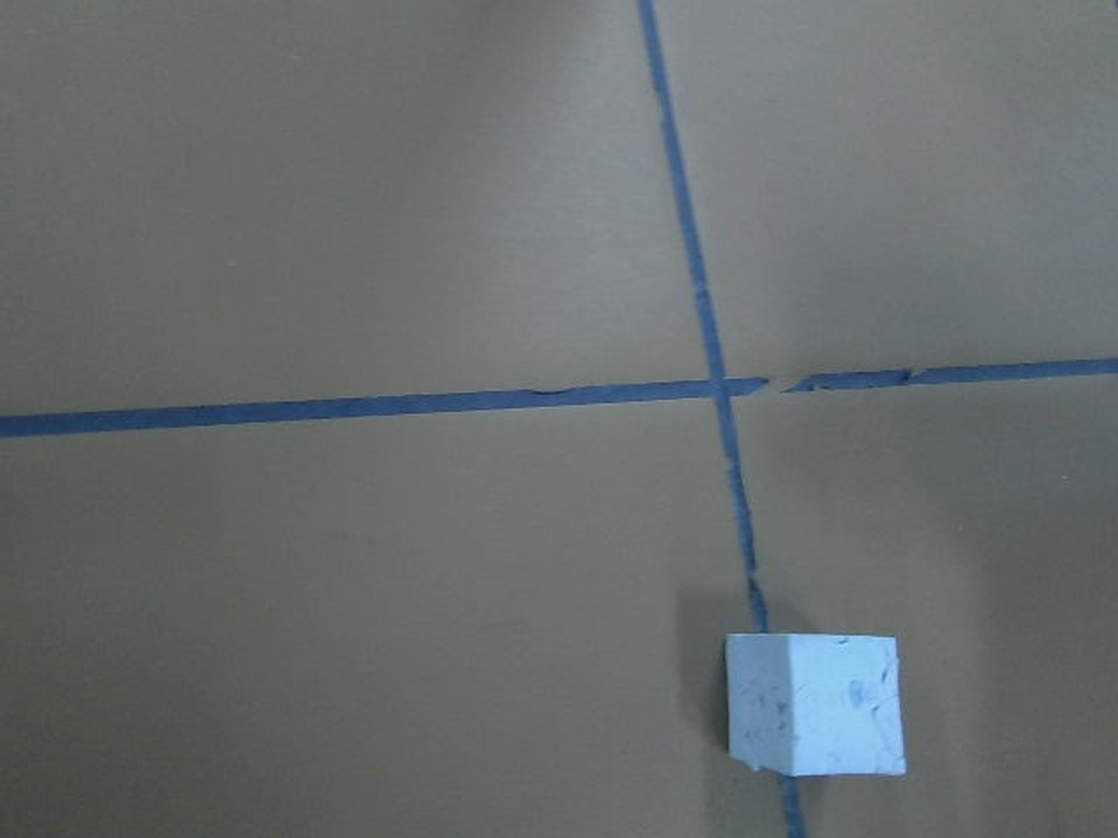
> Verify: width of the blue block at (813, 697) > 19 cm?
no
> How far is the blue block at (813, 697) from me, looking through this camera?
~36.8 cm
